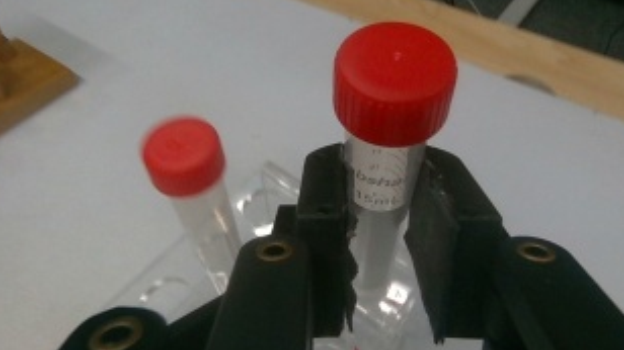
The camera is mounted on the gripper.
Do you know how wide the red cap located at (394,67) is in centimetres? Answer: 1.6 cm
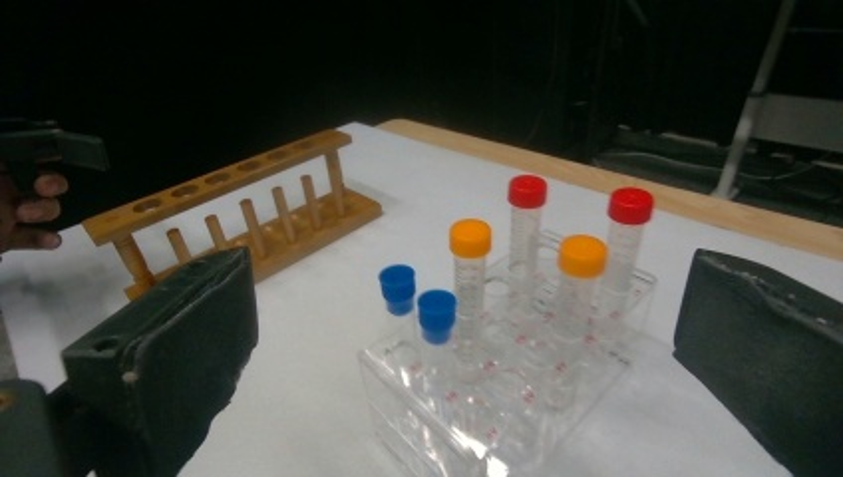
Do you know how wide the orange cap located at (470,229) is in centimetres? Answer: 1.9 cm
